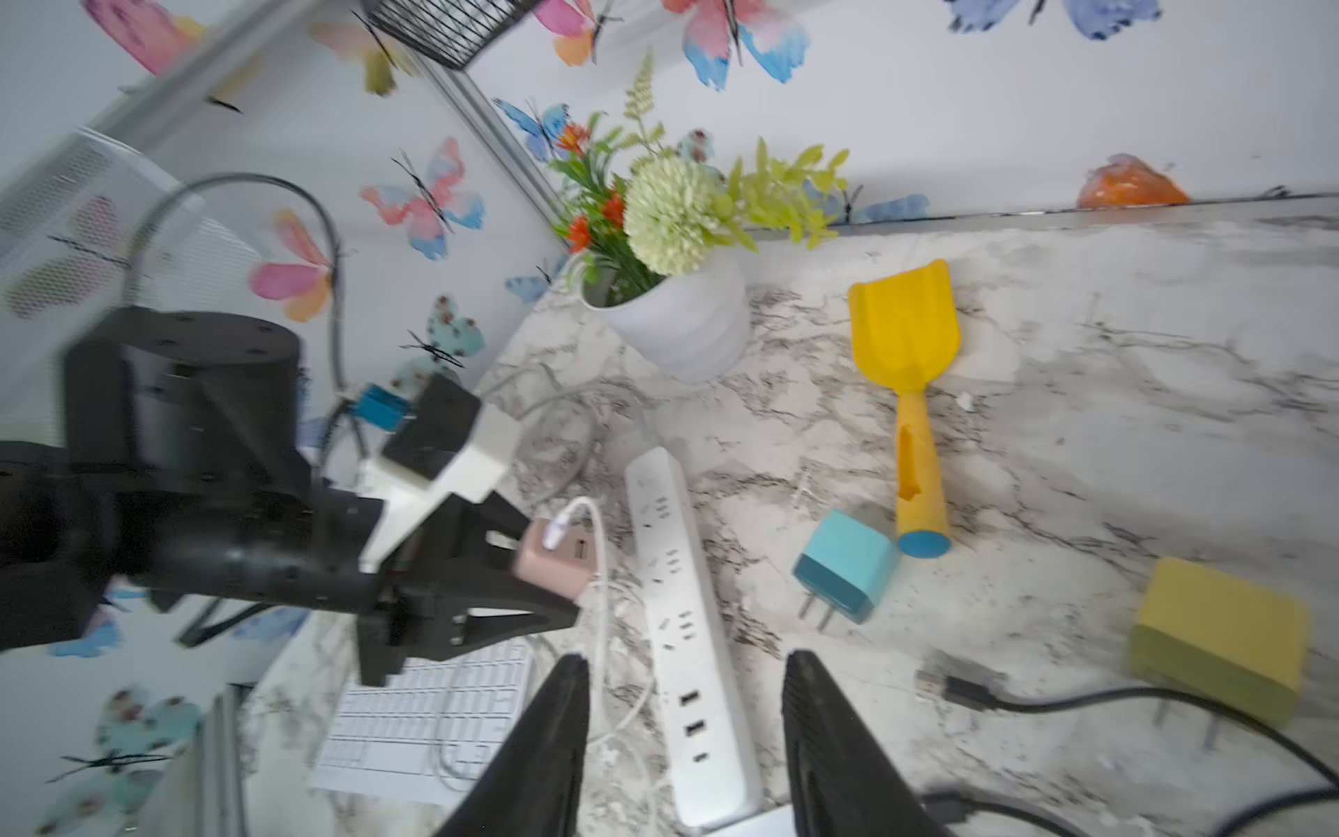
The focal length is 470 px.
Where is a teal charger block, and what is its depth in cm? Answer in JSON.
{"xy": [843, 565], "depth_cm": 25.9}
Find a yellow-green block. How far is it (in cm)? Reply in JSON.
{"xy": [1224, 638], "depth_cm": 17.4}
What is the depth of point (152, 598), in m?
0.20
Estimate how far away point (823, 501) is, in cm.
31.3
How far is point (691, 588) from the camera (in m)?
0.30
